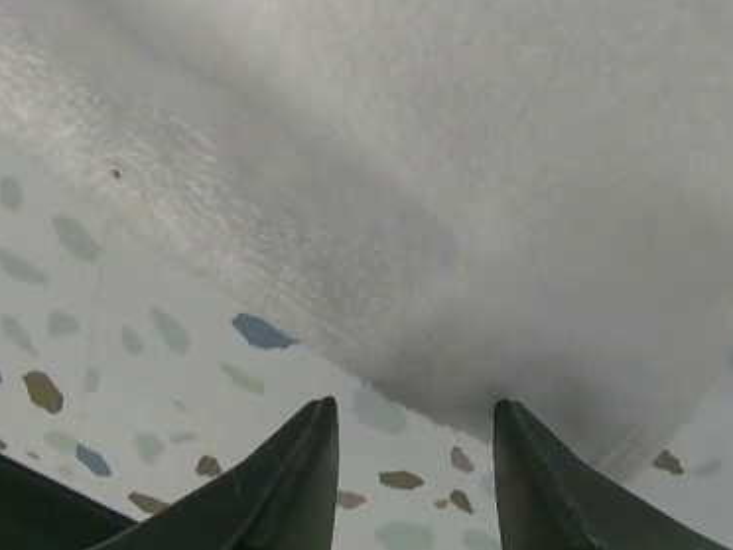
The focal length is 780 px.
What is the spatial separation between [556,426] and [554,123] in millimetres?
77

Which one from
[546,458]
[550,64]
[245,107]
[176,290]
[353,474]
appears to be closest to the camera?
[546,458]

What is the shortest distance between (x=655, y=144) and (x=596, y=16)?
2.6 centimetres

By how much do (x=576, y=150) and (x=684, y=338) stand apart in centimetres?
5.0

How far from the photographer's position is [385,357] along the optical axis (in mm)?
186

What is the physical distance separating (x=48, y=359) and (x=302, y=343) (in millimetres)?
100

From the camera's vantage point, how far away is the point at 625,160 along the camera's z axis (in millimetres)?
147

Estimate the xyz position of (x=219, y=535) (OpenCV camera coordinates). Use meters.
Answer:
(-0.016, 0.028, 0.083)

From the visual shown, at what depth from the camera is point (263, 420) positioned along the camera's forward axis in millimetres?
232

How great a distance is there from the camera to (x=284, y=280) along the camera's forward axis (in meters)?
0.18

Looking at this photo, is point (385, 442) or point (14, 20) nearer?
point (14, 20)

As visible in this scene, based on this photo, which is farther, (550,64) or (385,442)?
(385,442)

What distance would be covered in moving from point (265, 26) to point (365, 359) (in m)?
0.08

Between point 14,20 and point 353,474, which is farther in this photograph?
point 353,474

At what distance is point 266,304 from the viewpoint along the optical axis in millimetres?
190

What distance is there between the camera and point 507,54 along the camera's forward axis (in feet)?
0.47

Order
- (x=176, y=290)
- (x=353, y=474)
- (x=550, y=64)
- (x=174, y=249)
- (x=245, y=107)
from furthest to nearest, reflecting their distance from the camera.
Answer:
1. (x=353, y=474)
2. (x=176, y=290)
3. (x=174, y=249)
4. (x=245, y=107)
5. (x=550, y=64)

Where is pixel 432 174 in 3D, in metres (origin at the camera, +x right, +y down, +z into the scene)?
(0.014, -0.021, 0.163)

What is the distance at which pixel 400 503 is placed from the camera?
23.4 cm

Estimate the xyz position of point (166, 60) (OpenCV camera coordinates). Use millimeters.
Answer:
(-41, -45, 168)

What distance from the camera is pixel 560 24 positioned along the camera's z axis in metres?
0.14

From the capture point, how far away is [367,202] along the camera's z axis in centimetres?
17.0
